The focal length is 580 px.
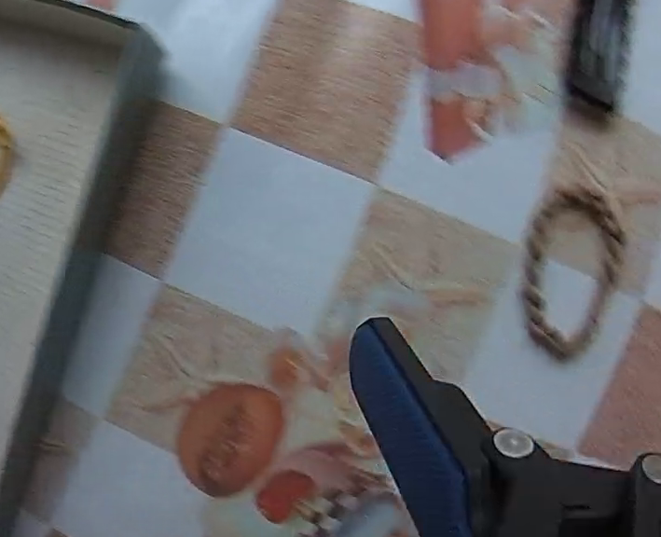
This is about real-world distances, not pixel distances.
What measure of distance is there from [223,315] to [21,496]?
0.130 m

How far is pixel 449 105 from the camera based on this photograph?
0.216m

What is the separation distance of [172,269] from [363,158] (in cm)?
8.6

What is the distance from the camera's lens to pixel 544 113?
21.6 centimetres

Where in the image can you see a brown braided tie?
(571,268)

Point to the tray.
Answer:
(77,193)

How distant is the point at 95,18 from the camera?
0.583 ft

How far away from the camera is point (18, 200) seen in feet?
0.694

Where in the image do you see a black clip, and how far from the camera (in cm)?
(604, 25), 20.8 cm

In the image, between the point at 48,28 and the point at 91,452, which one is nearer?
the point at 48,28

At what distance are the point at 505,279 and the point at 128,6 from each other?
19.1cm

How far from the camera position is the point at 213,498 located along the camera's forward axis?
22.7 centimetres

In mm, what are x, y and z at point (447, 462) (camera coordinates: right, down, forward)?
(19, 29, 83)

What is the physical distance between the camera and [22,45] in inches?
8.12

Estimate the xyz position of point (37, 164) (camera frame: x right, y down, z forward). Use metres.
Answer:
(-0.119, -0.042, 0.211)

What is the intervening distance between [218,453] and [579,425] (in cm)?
15.2

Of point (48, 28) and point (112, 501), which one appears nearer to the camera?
point (48, 28)

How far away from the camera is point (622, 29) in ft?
0.685

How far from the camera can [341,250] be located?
0.721ft
